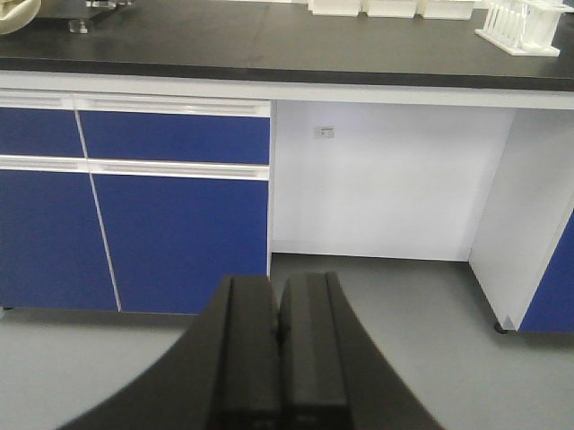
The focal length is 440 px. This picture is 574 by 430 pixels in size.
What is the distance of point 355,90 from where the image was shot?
0.829m

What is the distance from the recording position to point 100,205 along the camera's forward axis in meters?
1.010

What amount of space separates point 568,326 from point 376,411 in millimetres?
1299

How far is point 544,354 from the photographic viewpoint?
1.159 meters

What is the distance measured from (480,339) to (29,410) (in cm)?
113.3

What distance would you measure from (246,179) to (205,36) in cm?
34.6

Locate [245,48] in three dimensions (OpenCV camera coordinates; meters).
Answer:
(-0.065, -0.308, 0.932)

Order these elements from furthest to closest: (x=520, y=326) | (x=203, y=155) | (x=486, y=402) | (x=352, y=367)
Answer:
(x=520, y=326), (x=486, y=402), (x=203, y=155), (x=352, y=367)

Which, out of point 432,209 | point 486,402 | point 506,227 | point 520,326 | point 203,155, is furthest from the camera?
point 432,209

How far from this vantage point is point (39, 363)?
3.639ft

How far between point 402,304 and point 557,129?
0.614 meters

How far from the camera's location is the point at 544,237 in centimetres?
102.7

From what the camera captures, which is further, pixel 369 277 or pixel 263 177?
pixel 369 277

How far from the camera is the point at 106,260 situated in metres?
1.092

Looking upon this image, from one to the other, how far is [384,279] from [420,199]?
273mm

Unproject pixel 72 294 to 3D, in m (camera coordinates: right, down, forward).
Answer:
(-0.531, 0.260, 1.155)

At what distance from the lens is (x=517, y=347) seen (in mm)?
1177

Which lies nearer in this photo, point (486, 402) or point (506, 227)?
point (486, 402)

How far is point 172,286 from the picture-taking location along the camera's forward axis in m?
1.131

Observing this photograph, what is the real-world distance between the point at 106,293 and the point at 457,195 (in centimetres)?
104.2

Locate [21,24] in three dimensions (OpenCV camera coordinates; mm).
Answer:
(-516, -344, 898)

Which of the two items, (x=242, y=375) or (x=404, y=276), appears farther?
(x=404, y=276)

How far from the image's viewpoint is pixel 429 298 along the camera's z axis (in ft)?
4.322
